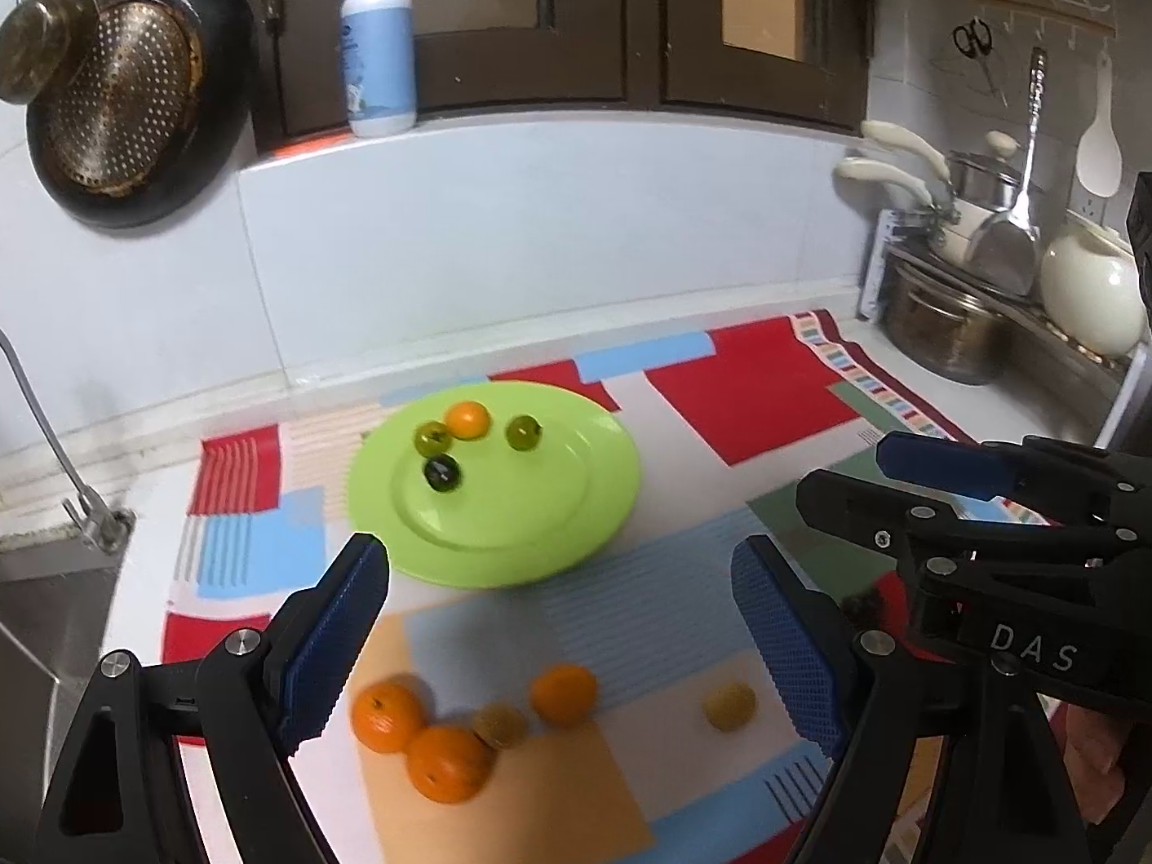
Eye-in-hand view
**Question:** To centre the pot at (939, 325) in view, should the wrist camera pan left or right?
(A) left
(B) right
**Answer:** B

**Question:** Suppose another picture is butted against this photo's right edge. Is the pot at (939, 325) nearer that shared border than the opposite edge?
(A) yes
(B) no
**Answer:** A

